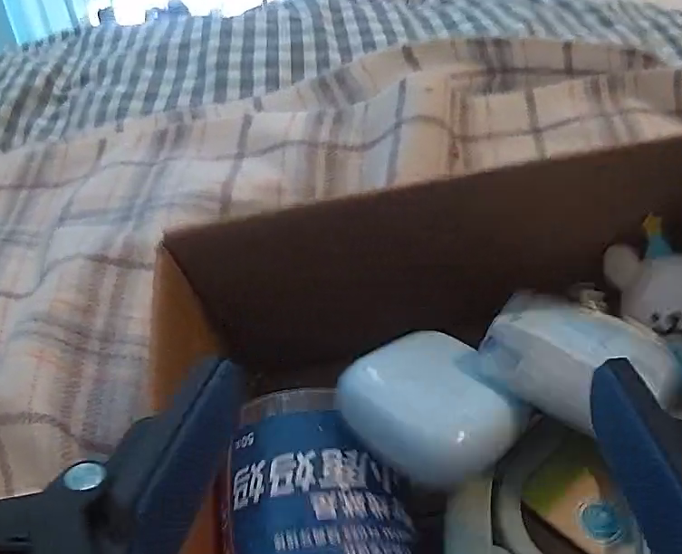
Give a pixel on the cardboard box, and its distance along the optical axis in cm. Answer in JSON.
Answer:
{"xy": [437, 232], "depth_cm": 18.6}

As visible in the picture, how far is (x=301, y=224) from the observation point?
0.175 meters

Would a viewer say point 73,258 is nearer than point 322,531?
No

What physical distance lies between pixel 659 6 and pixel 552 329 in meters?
0.421

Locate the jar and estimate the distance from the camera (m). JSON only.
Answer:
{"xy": [320, 539], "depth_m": 0.135}

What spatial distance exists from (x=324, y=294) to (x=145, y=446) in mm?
123

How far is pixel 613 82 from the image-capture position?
0.308 meters

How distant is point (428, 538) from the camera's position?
0.148 m

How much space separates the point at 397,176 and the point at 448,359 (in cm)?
13.9

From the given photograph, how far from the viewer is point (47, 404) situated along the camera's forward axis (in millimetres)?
198

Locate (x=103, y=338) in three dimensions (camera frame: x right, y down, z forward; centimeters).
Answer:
(-10.7, 2.9, 23.4)

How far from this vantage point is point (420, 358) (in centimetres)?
15.9

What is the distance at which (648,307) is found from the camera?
0.193 metres

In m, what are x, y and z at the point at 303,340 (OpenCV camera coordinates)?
(-0.016, 0.026, 0.229)

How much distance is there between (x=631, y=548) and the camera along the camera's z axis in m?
0.136

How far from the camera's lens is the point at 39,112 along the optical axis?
380 mm

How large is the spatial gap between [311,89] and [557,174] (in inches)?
8.48

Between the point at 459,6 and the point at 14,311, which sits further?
the point at 459,6

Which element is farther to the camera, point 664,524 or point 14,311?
point 14,311

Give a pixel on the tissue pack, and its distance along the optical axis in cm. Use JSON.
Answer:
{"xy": [565, 352], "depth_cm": 14.9}
